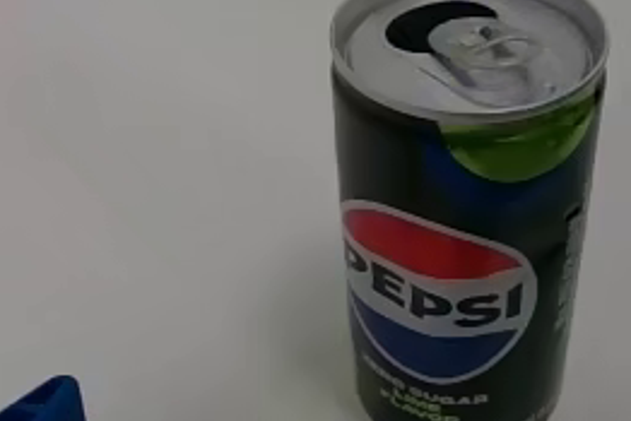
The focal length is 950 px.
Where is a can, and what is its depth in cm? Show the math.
Location: (466, 220)
Endpoints: (340, 211), (586, 211)
Apparent span = 586 - 340 = 246 px
True span ≈ 4.9 cm
Depth = focal length × true span / apparent span = 950 × 4.9 / 246 = 18.9 cm
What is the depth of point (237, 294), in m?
0.260
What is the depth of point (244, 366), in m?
0.241
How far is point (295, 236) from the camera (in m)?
0.277
